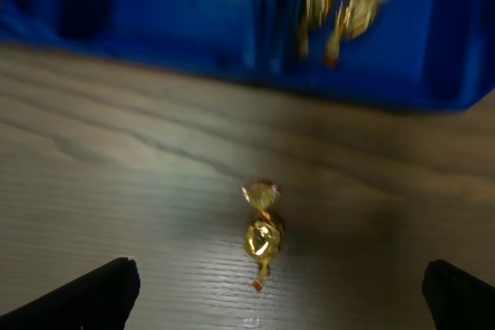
- Between the blue tray at (435,64) and the small gold candy at (259,235), which lies closer to the gripper fingers?
- the small gold candy
